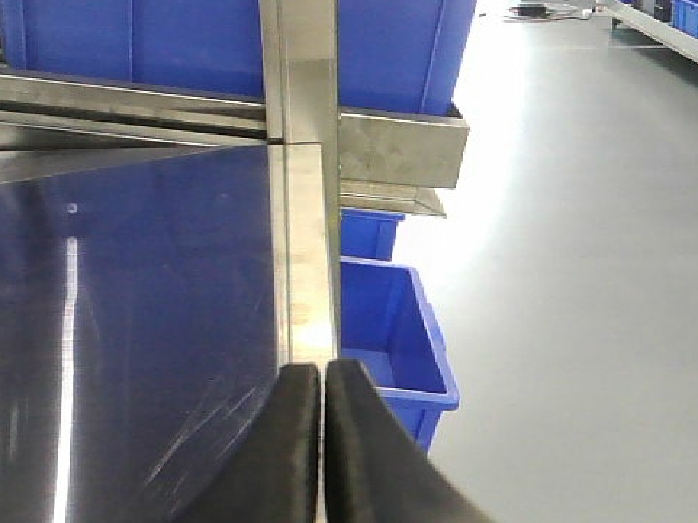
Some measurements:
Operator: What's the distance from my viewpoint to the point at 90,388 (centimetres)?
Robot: about 35.3 cm
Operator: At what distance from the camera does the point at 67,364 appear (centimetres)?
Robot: about 37.1 cm
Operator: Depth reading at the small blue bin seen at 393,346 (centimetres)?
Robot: about 124.9 cm
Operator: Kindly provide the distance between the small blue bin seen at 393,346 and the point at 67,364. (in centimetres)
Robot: about 91.1 cm
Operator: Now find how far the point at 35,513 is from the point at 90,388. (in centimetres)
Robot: about 7.8 cm
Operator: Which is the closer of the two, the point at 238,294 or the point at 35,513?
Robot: the point at 35,513
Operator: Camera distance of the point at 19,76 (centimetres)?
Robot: about 65.2 cm
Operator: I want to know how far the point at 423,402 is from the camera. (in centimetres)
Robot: about 98.0 cm
